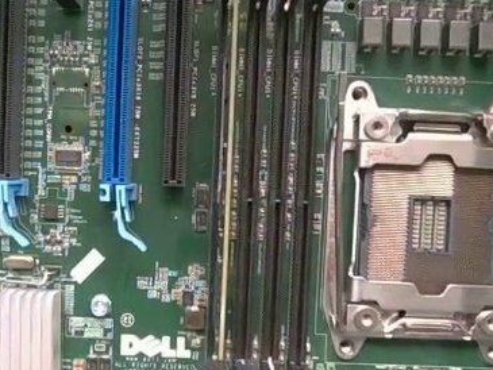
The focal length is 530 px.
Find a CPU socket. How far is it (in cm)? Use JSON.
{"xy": [427, 208], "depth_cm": 19.7}
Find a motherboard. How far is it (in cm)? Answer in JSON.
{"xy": [230, 123], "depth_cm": 17.6}
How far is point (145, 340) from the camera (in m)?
0.20
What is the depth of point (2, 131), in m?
0.19
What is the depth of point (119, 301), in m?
0.20
